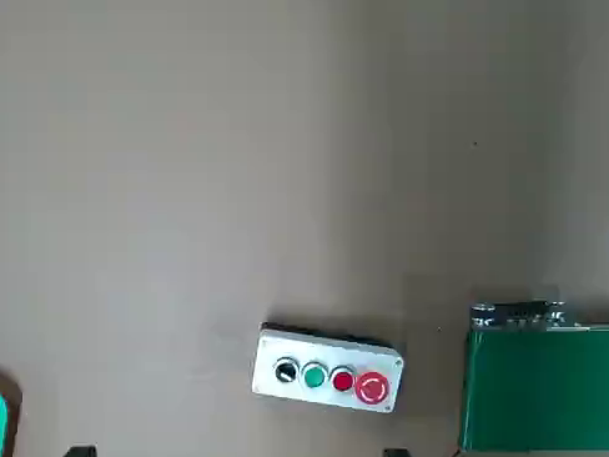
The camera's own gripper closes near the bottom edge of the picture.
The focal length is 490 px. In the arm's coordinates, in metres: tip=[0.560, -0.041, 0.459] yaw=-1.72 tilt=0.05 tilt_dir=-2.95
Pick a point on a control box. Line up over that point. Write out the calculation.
Control box: pixel (301, 366)
Where the gripper would land: (262, 276)
Error right in the picture ~ 0.044 m
Error up in the picture ~ -0.097 m
Picture right, in the arm's axes = (cos(yaw), sin(yaw)) = (cos(-1.72), sin(-1.72)) = (-0.149, -0.989)
Picture up, in the arm's axes = (-sin(yaw), cos(yaw)) = (0.989, -0.149)
Move = error right * picture right + error up * picture up = 0.044 * (-0.149, -0.989) + (-0.097) * (0.989, -0.149) = (-0.102, -0.029) m
New position = tip + move = (0.560, -0.041) + (-0.102, -0.029) = (0.458, -0.070) m
Length of the move = sqrt((-0.102)**2 + (-0.029)**2) = 0.106 m
Already lined up (within 0.02 m)? 0.106 >= 0.02, so no
